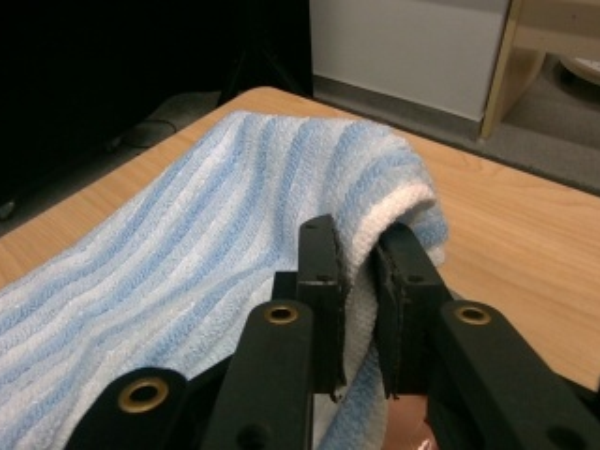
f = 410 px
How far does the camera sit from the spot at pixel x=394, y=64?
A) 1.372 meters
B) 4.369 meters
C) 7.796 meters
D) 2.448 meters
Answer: A
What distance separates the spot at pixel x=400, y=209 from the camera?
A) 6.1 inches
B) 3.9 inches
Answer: B
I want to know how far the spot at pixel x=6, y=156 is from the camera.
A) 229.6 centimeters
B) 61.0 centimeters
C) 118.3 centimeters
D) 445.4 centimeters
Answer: C
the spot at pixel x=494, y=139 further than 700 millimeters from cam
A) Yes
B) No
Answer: A
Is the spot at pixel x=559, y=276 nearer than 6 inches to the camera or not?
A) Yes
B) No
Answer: B
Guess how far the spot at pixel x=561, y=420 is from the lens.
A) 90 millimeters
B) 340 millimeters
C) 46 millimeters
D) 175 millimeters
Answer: C
